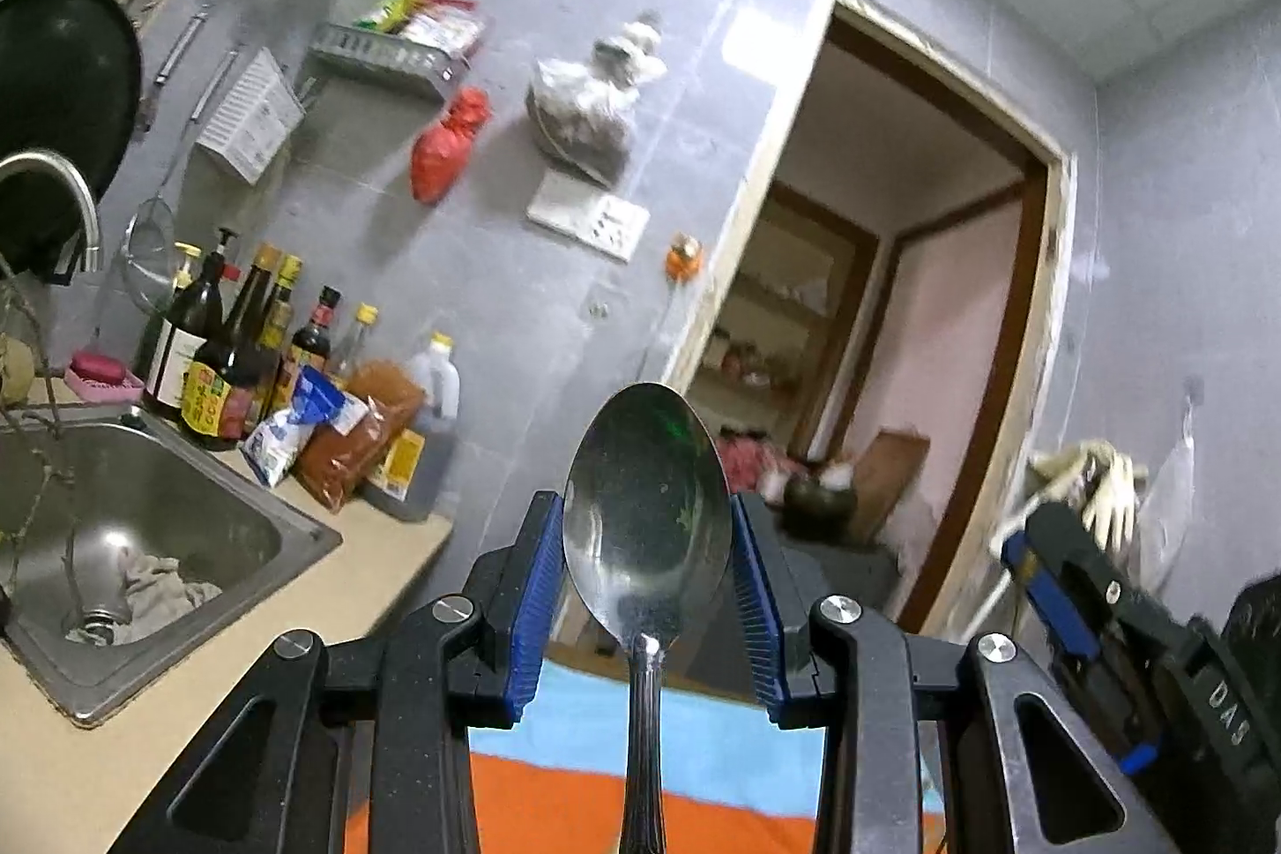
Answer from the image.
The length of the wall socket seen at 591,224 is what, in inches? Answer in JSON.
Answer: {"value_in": 7.0}
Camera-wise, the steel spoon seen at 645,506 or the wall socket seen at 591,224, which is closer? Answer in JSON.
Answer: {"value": "steel spoon"}
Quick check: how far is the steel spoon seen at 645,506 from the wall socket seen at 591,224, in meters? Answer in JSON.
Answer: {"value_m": 0.726}
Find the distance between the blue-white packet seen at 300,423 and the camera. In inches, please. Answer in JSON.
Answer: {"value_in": 23.2}
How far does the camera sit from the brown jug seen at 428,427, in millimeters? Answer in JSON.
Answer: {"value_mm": 674}
